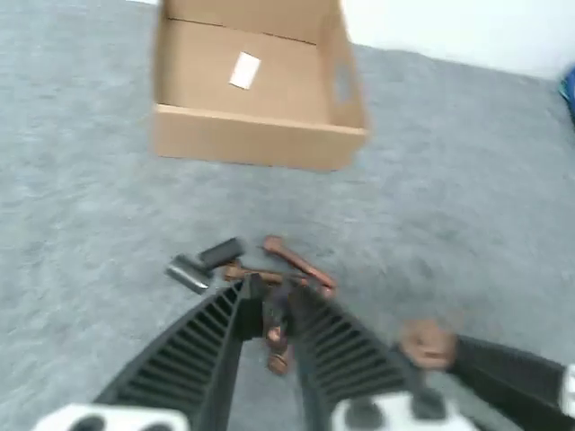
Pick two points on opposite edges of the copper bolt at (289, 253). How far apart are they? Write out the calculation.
True span ≈ 7.6 cm
Endpoints: (265, 239), (334, 280)
Apparent span = √((334 - 265)² + (280 - 239)²) = 80 px
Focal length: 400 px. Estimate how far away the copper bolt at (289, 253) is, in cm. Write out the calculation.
Depth = focal length × true span / apparent span = 400 × 7.6 / 80 = 38.0 cm
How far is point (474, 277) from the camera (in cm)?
42.0
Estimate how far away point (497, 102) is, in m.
0.56
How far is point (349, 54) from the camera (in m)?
0.42
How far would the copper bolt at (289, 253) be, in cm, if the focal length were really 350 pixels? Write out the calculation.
Depth = focal length × true span / apparent span = 350 × 7.6 / 80 = 33.2 cm
